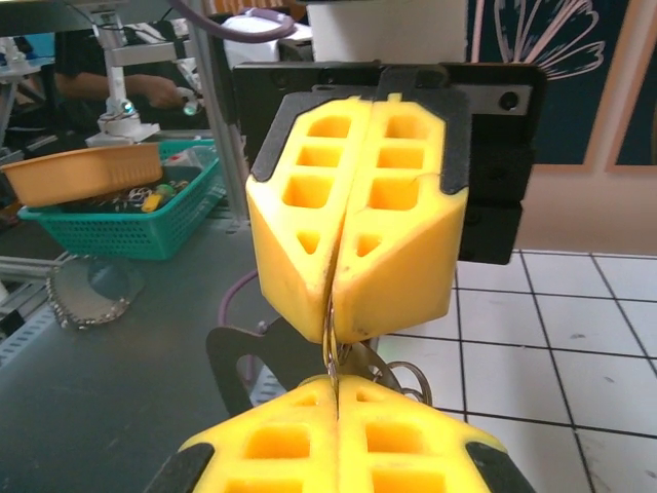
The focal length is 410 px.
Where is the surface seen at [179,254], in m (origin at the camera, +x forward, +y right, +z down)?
(0.703, -0.259, 0.006)

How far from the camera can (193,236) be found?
2.450ft

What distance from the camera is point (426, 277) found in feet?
0.287

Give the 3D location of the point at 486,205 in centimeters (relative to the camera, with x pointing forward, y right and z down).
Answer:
(13.8, 5.4, -1.5)

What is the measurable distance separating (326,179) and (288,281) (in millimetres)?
26

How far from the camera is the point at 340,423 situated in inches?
2.72

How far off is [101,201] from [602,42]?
0.760m

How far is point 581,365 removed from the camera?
1.459 feet

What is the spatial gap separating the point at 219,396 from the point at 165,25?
69.8 centimetres

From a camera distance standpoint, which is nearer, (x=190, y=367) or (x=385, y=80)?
(x=385, y=80)

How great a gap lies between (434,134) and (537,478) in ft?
1.229

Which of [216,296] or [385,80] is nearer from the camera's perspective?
[385,80]

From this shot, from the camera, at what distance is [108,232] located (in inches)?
25.34

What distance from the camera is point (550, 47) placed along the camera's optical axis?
1.787 ft

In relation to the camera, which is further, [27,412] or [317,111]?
[27,412]

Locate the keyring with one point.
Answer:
[331, 344]

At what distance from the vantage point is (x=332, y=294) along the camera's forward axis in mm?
77

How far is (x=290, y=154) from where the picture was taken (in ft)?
0.326
